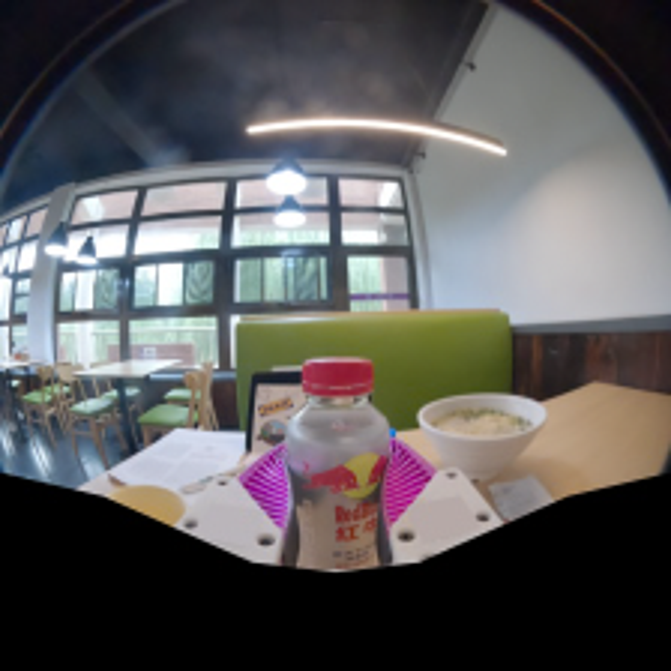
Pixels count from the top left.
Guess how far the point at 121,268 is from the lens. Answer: Estimated at 236.1 centimetres.
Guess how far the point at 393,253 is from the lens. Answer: Estimated at 282.0 centimetres.
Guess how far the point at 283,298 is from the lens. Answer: Estimated at 274.5 centimetres.
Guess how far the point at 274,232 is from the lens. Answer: Estimated at 271.3 centimetres.
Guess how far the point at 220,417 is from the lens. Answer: Estimated at 255.3 centimetres.
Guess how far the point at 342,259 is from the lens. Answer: Estimated at 277.4 centimetres.
